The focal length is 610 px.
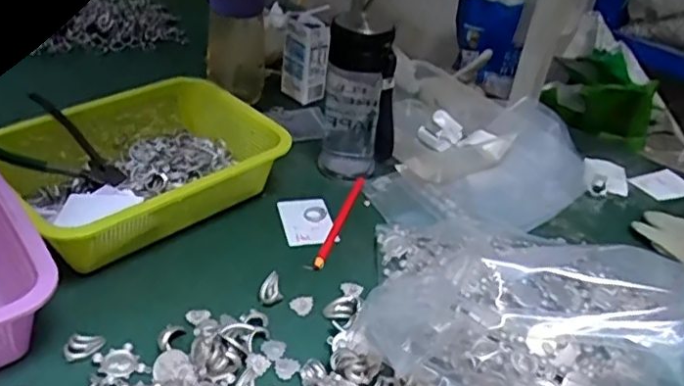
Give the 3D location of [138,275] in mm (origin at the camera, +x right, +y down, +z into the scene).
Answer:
(-191, 78, 579)

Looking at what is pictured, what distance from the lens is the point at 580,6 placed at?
0.815 metres

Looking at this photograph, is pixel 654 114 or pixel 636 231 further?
pixel 654 114

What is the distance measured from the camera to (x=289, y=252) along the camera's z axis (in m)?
0.610

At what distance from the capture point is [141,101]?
789 mm

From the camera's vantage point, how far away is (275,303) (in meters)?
0.543

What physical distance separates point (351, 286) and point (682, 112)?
59.95 inches

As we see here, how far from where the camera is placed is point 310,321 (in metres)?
0.534

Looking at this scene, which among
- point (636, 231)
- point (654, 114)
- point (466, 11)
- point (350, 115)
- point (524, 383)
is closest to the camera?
point (524, 383)

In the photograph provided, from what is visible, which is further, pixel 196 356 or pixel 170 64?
pixel 170 64

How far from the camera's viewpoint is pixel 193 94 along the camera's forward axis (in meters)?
0.723

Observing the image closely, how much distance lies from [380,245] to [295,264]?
0.292ft

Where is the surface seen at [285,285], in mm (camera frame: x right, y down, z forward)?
(-52, 85, 568)

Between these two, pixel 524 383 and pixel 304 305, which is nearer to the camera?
pixel 524 383

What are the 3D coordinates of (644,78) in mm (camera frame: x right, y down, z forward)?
(821, -309, 1664)

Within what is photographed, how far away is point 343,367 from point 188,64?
0.668 meters

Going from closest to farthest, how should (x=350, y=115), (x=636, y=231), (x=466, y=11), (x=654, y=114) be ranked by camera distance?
(x=636, y=231), (x=350, y=115), (x=654, y=114), (x=466, y=11)

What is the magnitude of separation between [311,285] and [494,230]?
20.9 cm

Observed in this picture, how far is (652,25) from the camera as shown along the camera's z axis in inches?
78.84

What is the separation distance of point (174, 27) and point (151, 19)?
0.041 meters

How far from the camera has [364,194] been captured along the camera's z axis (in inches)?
27.76

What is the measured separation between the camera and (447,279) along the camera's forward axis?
53.6 cm

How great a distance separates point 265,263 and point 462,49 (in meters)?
2.046
